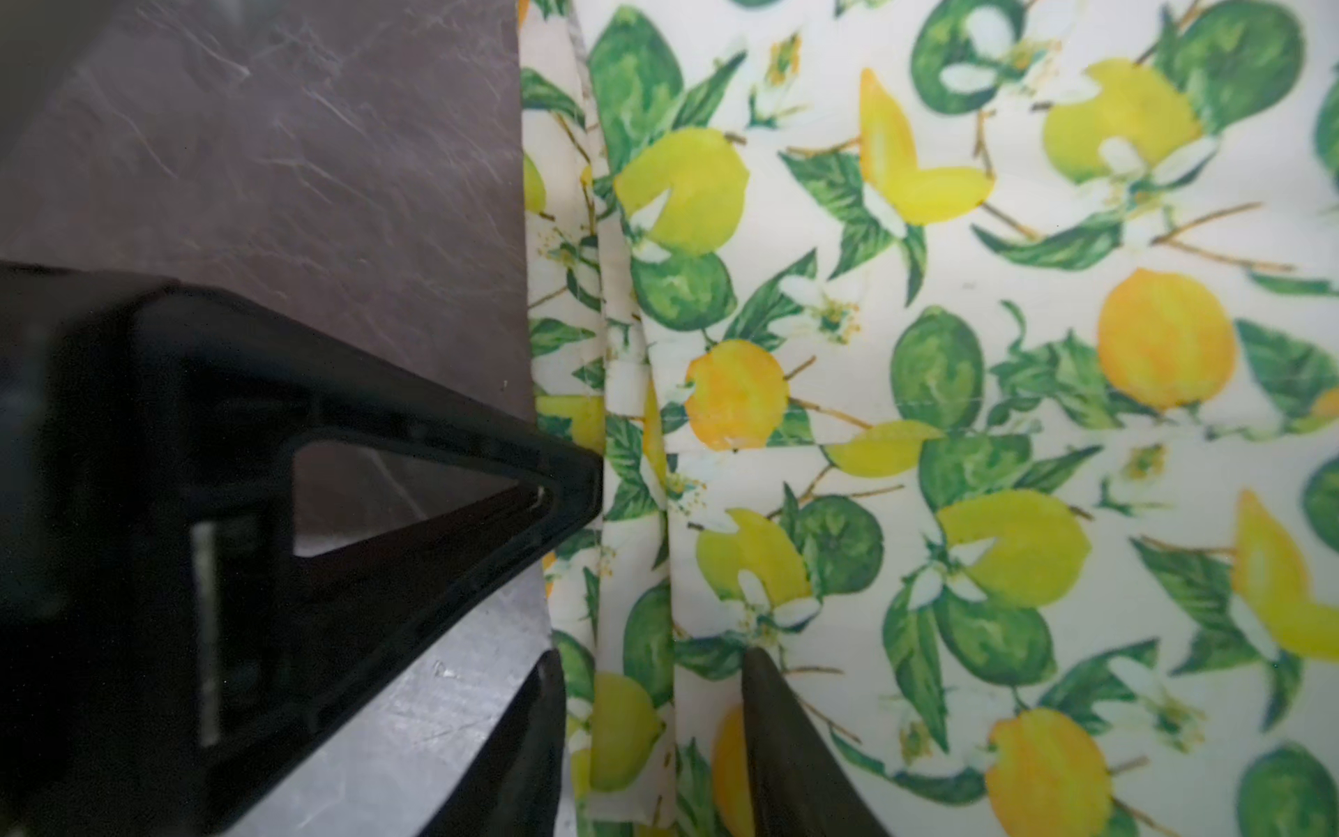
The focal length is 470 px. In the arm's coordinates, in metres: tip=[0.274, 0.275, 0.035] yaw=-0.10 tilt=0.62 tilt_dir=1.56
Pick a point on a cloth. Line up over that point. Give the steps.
Cloth: pixel (932, 254)
Spot straight below the gripper: (651, 658)
Gap right in the picture ≈ 0.058 m
Gap up in the picture ≈ 0.077 m
Picture right, in the arm's axes = (cos(yaw), sin(yaw)) = (cos(-0.10), sin(-0.10)) = (0.995, -0.100)
Picture up, in the arm's axes = (-sin(yaw), cos(yaw)) = (0.100, 0.995)
Move = gap right × picture right + gap up × picture up = 0.058 × (0.995, -0.100) + 0.077 × (0.100, 0.995) = (0.065, 0.071) m
Goal = tip + move = (0.274, 0.275) + (0.065, 0.071) = (0.339, 0.346) m
Distance to move = √(0.065² + 0.071²) = 0.096 m
Lined up before the move (within 0.02 m)? 0.096 ≥ 0.02, so no
